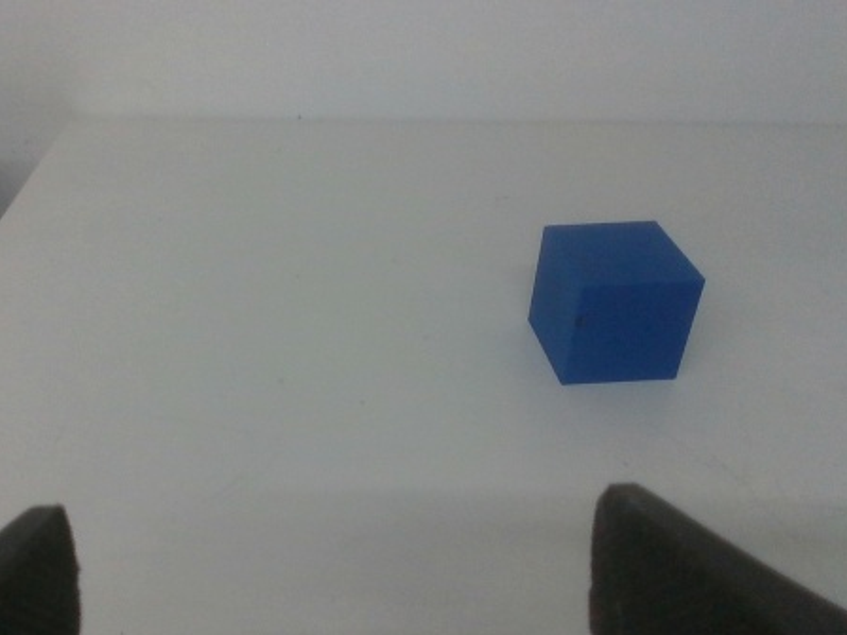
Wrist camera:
Query: Tell me how wide the small matte deep blue cube is. Measure in millimetres. Use a full sentence.
Result: Side to side, the width of the small matte deep blue cube is about 73 millimetres.
Query: Report the depth value at the small matte deep blue cube. Measure in millimetres. Use a full sentence.
Result: Measured from the camera, the small matte deep blue cube is 336 millimetres away.
